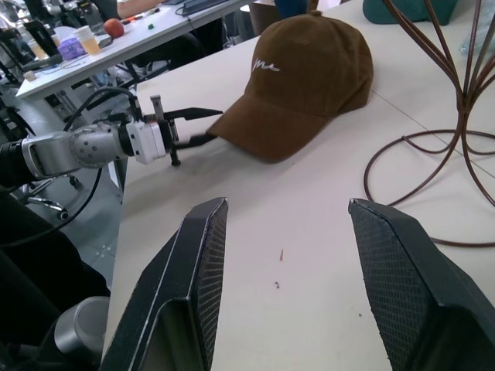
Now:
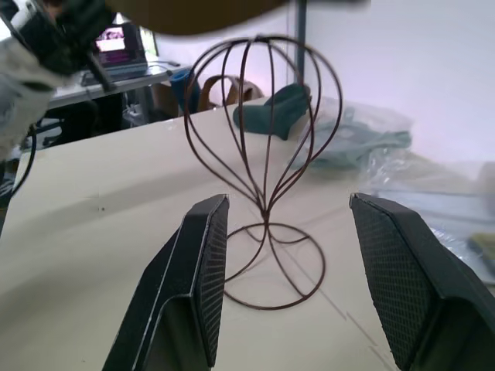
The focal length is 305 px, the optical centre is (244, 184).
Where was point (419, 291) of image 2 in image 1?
on the gripper
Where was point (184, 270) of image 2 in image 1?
on the gripper
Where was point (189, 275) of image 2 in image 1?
on the gripper
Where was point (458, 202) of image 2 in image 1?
out of view
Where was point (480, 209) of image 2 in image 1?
out of view
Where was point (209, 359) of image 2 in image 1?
on the gripper
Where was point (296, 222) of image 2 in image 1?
[486, 125]
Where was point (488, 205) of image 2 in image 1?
out of view
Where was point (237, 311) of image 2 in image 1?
hidden
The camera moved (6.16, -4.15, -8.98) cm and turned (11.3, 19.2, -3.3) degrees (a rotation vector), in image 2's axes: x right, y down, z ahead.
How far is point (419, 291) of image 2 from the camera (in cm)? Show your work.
Match in image 1: it moves with the camera, so can't triangulate
Estimated depth ≈ 6.2 cm
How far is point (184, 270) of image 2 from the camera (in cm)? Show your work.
Match in image 1: it moves with the camera, so can't triangulate
Estimated depth ≈ 6.4 cm
